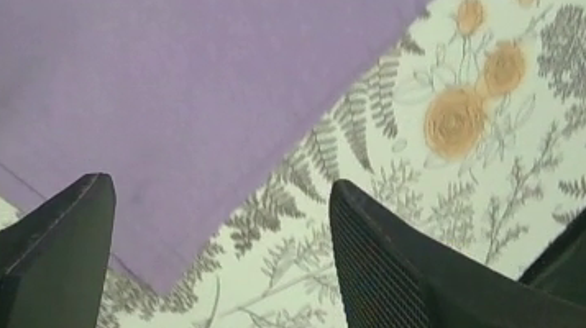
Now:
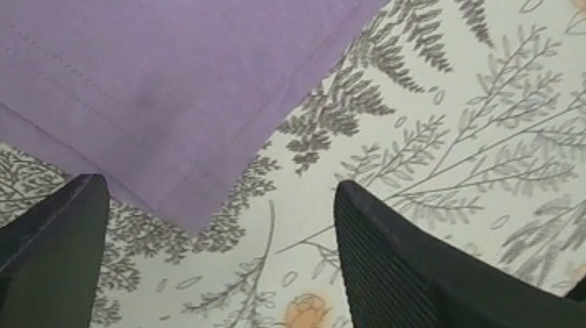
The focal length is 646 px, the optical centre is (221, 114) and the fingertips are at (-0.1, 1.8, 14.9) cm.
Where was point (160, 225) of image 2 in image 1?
[138, 290]
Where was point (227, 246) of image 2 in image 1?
[184, 309]
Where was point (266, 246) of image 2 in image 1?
[212, 311]
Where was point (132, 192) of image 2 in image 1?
[121, 262]
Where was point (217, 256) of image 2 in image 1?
[177, 316]
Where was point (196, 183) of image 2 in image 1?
[167, 258]
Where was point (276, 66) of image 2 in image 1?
[226, 179]
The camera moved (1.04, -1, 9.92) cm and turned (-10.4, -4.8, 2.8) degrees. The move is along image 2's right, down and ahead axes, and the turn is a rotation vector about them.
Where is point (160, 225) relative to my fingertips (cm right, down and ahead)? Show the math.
Same point in image 1: (138, 290)
Lens distortion: small
With the camera's turn undone = (138, 290) rotated by (10.4, 4.8, -2.8) degrees = (200, 170)
Disparity in y = 170 − 225 = -55 px
Pixels from centre = 170 − 114 = 56 px
Depth = (focal length × move down − pixels from centre × move ahead) ÷ disparity = (646 × (-1) − 56 × 9.92) ÷ (-55) = (-646 − 555.52) ÷ (-55) = -1201.52 ÷ (-55) = 21.8 cm
Right of the camera = (x − centre x) × depth ÷ focal length = (160 − 221) × 21.8 ÷ 646 = -2.1 cm
Down from the camera = (y − centre y) × depth ÷ focal length = (225 − 114) × 21.8 ÷ 646 = 3.7 cm
From the fingertips = (right, down, depth) − fingertips = (-2.1, 3.7, 21.8) − (-0.1, 1.8, 14.9) = (-2.0, 1.9, 6.9) cm
Would closing now pinch that exact spot? no
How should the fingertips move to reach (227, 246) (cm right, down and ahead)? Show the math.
Same point in image 1: (184, 309)
Lens distortion: small
With the camera's turn undone = (184, 309) rotated by (10.4, 4.8, -2.8) degrees = (245, 187)
Disparity in y = 187 − 246 = -59 px
Pixels from centre = 187 − 114 = 73 px
Depth = (focal length × move down − pixels from centre × move ahead) ÷ disparity = (646 × (-1) − 73 × 9.92) ÷ (-59) = (-646 − 724.16) ÷ (-59) = -1370.16 ÷ (-59) = 23.2 cm
Right of the camera = (x − centre x) × depth ÷ focal length = (227 − 221) × 23.2 ÷ 646 = 0.2 cm
Down from the camera = (y − centre y) × depth ÷ focal length = (246 − 114) × 23.2 ÷ 646 = 4.7 cm
From the fingertips = (right, down, depth) − fingertips = (0.2, 4.7, 23.2) − (-0.1, 1.8, 14.9) = (0.3, 2.9, 8.3) cm
Would closing now pinch that exact spot? no
